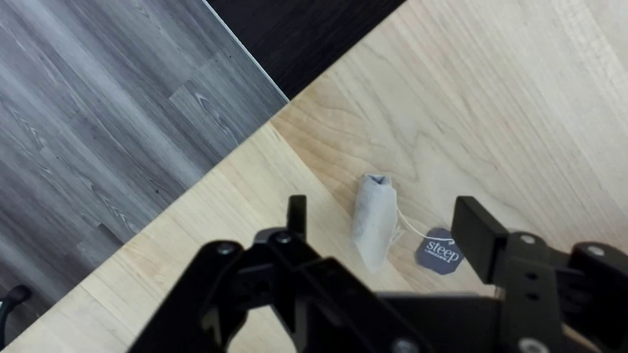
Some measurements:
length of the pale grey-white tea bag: 6 centimetres
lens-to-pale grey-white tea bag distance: 20 centimetres
